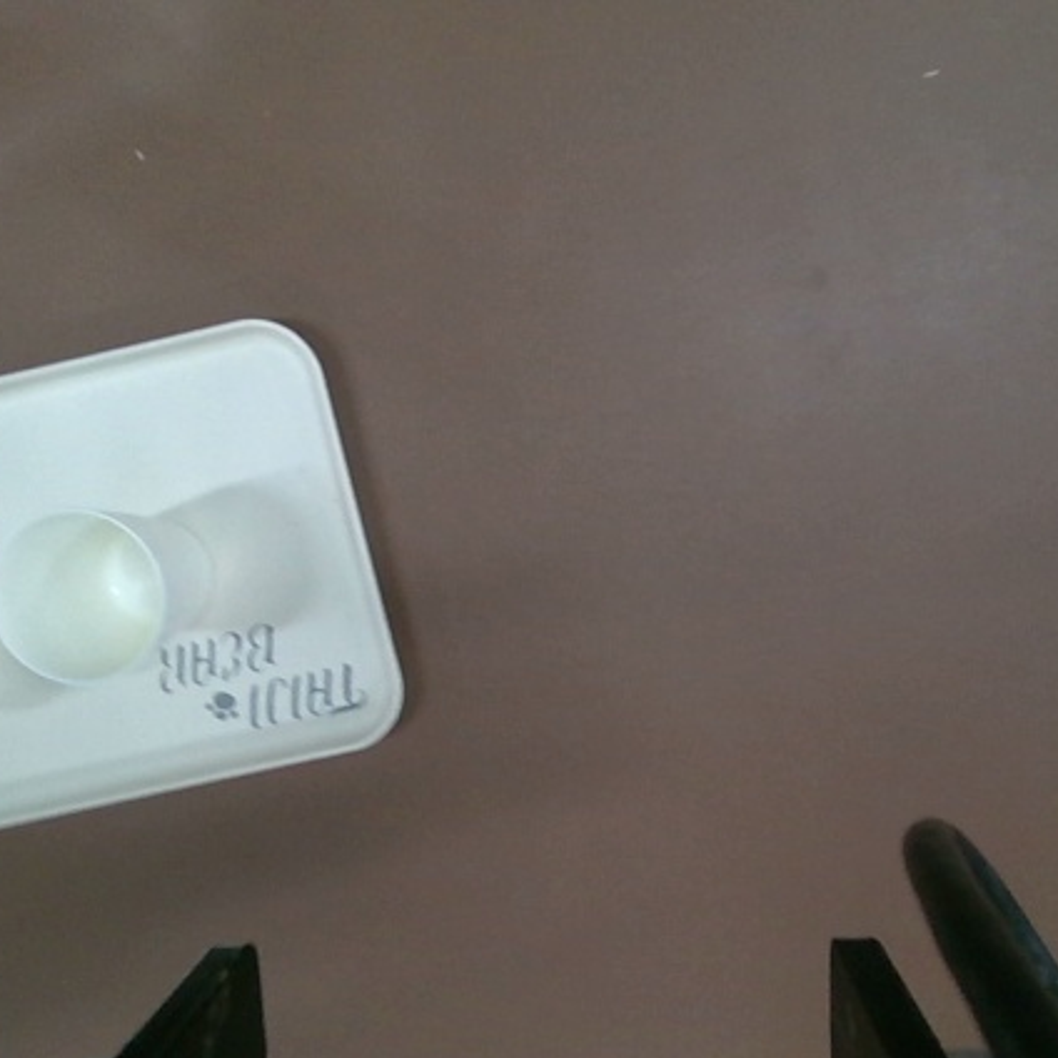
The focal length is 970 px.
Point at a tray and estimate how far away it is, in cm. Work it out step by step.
Pixel: (198, 430)
Endpoints: (33, 369), (126, 798)
Apparent size = sqrt((126 - 33)^2 + (798 - 369)^2) = 439 px
Real size: about 22.4 cm
Distance = focal length * real size / apparent size = 970 * 22.4 / 439 = 49.5 cm
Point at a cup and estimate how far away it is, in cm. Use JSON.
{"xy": [88, 587], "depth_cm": 45.6}
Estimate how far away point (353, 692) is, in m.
0.502
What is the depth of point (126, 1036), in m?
0.535
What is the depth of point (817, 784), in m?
0.515
